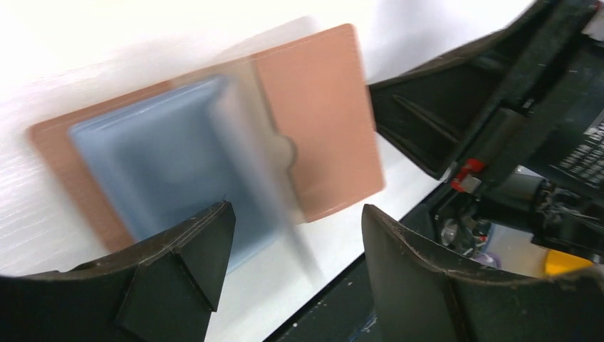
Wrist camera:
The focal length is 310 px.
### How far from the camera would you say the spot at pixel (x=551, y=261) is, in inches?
About 24.1 inches.

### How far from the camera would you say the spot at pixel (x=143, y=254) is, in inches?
About 3.2 inches.

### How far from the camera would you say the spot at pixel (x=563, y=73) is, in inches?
About 4.9 inches.

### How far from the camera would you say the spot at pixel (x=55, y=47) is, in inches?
About 4.7 inches.

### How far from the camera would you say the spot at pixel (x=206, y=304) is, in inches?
About 4.4 inches.

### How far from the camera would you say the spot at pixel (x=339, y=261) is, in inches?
About 9.6 inches.

